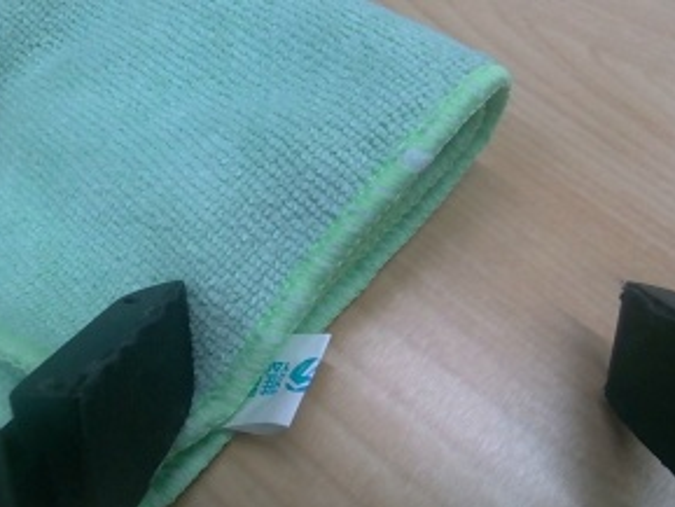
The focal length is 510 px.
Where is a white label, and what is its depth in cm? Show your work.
Position in the image: (283, 386)
Edges: (252, 432), (325, 332)
Apparent span = √((325 − 252)² + (432 − 332)²) = 124 px
True span ≈ 2.3 cm
Depth = focal length × true span / apparent span = 510 × 2.3 / 124 = 9.5 cm
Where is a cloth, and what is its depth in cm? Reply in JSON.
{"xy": [164, 150], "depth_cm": 9.9}
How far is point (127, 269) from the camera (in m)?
0.094
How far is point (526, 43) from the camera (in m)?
0.144
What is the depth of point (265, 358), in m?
0.086
